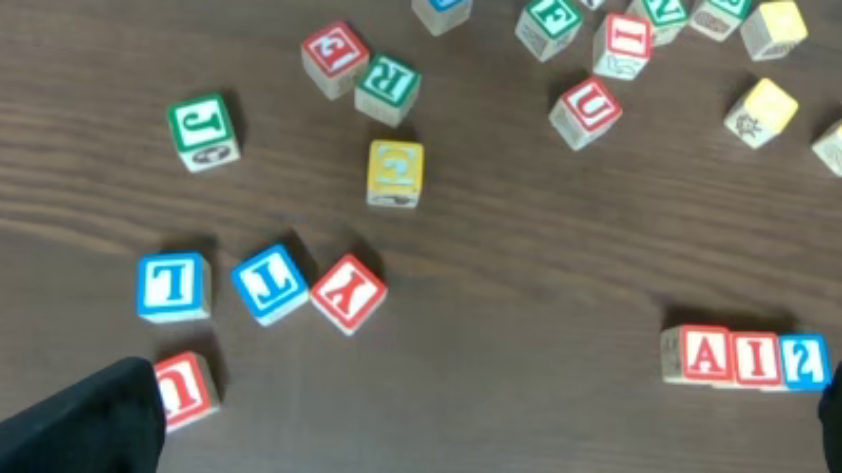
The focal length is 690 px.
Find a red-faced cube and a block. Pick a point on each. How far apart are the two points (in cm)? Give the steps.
Red-faced cube: at (347, 292), depth ≈ 36.2 cm
Block: at (197, 117), depth ≈ 38.1 cm
Offset in the image plane ≈ 12.8 cm
Depth offset = 38.1 − 36.2 = 1.9 cm
Total distance = √(offset in the image plane² + depth offset²) = √(12.8² + 1.9²) = 12.9 cm
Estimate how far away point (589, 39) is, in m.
0.481
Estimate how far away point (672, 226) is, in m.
0.442
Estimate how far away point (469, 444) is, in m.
0.375
